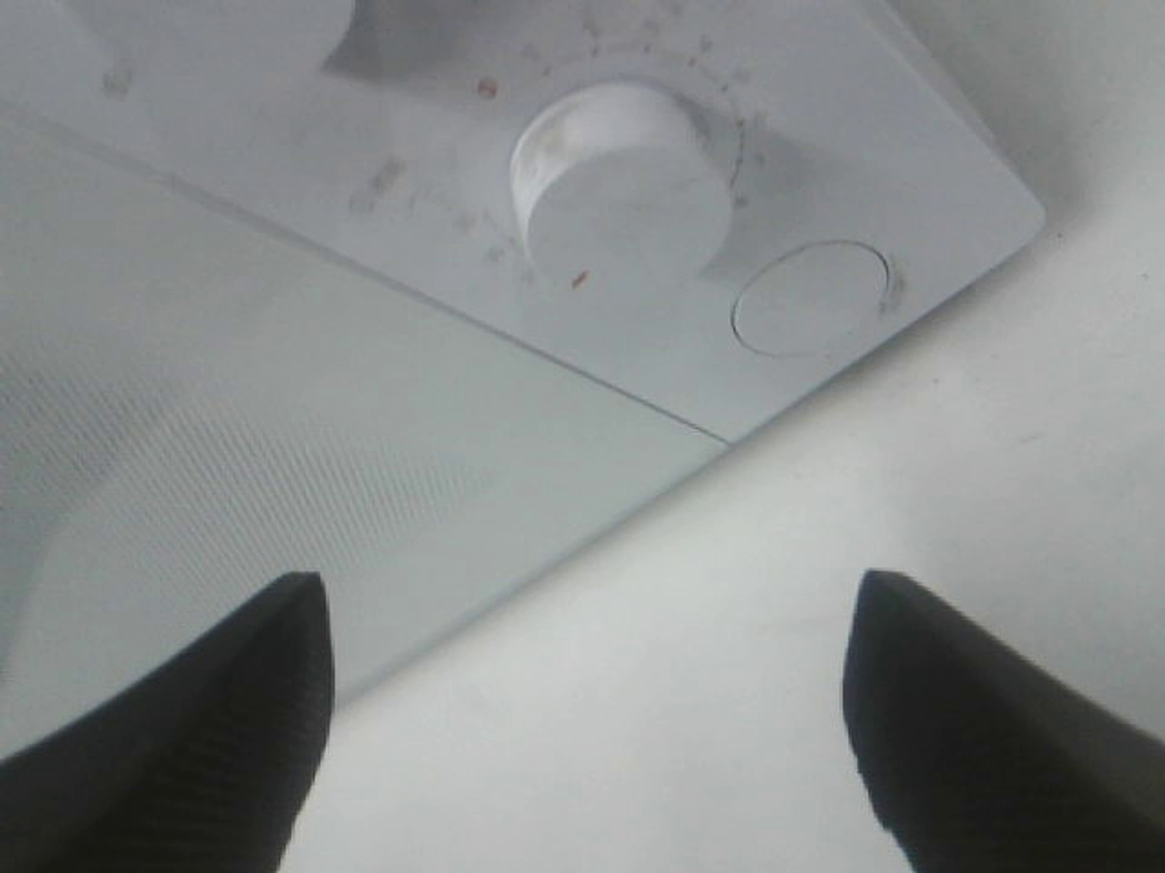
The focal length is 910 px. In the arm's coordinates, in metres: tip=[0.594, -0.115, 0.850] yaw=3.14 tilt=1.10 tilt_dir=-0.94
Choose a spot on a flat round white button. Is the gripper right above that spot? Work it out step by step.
Flat round white button: at (810, 297)
Going straight down, the gripper lands at: (979, 703)
Offset right in the picture ≈ -0.003 m
Offset up in the picture ≈ 0.084 m
Picture right, in the arm's axes = (cos(yaw), sin(yaw)) = (cos(3.14), sin(3.14)) = (-1.000, 0.002)
Picture up, in the arm's axes = (-sin(yaw), cos(yaw)) = (-0.002, -1.000)
Move = offset right × picture right + offset up × picture up = -0.003 × (-1.000, 0.002) + 0.084 × (-0.002, -1.000) = (0.003, -0.084) m
Goal = tip + move = (0.594, -0.115) + (0.003, -0.084) = (0.597, -0.199) m
Distance to move = √(0.003² + (-0.084)²) = 0.084 m
Lined up (within 0.02 m)? 0.084 ≥ 0.02, so no
